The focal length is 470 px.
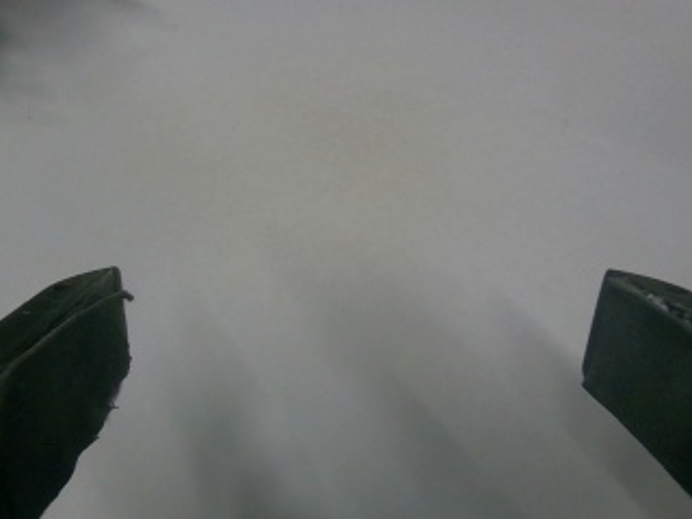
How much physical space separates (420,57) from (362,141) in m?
0.080

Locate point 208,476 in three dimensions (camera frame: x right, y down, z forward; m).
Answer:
(-0.037, 0.058, 0.123)

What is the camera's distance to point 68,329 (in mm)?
66

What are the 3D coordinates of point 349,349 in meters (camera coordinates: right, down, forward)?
(0.001, 0.028, 0.148)

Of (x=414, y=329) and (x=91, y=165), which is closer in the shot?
(x=414, y=329)

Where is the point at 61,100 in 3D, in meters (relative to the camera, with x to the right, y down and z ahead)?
(-0.150, -0.084, 0.235)

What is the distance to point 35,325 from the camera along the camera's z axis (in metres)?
0.064

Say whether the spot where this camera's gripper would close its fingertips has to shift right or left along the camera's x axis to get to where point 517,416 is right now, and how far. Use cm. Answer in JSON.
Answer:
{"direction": "right", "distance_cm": 4.8}

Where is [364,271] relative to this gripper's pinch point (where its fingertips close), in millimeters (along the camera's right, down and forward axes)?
(7, -2, 54)

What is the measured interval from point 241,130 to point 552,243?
141 mm

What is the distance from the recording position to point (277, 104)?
0.758 ft

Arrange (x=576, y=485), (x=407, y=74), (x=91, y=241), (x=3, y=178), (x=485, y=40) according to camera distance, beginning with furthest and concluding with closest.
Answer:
(x=485, y=40), (x=407, y=74), (x=3, y=178), (x=91, y=241), (x=576, y=485)

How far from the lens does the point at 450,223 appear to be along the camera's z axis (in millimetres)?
181

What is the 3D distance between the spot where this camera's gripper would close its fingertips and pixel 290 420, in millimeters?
47

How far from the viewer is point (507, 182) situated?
0.641ft

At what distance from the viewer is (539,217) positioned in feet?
0.602

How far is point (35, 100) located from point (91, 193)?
0.304 feet

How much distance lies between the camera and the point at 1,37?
0.280m

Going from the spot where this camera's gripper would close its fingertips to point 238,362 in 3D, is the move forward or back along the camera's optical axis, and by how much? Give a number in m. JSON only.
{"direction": "forward", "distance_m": 0.031}

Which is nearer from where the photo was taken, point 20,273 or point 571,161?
point 20,273

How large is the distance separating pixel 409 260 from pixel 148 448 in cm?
10.3

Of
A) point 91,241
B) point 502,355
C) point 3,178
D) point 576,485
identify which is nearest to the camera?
point 576,485

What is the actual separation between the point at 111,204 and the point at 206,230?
4.6 centimetres

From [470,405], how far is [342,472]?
0.134 ft

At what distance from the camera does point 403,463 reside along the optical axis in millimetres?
126

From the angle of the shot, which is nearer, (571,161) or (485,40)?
(571,161)

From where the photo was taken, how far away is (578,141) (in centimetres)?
21.2
